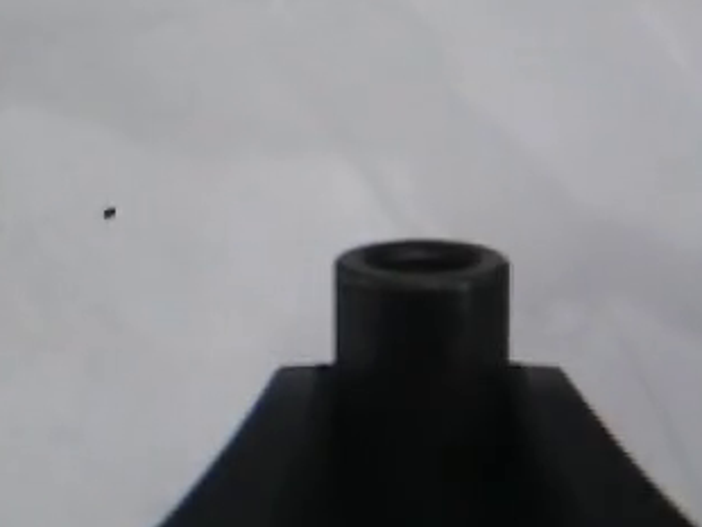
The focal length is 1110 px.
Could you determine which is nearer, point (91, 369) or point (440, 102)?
point (91, 369)

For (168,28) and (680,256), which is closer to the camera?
(168,28)

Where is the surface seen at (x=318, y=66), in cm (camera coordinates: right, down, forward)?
(-1.3, -7.8, 44.0)

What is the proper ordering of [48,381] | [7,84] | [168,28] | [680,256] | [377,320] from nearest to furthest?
[377,320], [48,381], [7,84], [168,28], [680,256]

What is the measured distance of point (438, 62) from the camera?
50.2 cm

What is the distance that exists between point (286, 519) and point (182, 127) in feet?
0.975

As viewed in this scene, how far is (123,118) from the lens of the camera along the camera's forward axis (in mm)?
358

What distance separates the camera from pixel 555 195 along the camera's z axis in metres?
0.507

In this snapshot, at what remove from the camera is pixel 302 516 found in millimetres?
91

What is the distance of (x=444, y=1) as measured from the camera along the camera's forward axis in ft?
1.755

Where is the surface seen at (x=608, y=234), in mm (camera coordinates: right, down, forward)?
(120, -14, 519)

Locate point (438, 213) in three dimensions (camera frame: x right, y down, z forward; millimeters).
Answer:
(35, -20, 441)

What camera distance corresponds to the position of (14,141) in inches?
12.85

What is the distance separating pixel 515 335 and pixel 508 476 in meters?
0.329

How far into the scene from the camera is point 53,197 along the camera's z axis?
0.325 m

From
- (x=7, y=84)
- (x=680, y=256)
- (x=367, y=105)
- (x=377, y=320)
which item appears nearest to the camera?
(x=377, y=320)

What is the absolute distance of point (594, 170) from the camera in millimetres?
543

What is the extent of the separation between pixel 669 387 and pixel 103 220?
0.870 feet

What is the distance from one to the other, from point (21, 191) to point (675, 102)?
448mm

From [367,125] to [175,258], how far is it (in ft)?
0.415

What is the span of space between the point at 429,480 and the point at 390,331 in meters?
0.014

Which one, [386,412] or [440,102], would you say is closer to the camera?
[386,412]

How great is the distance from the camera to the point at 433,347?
4.02 inches
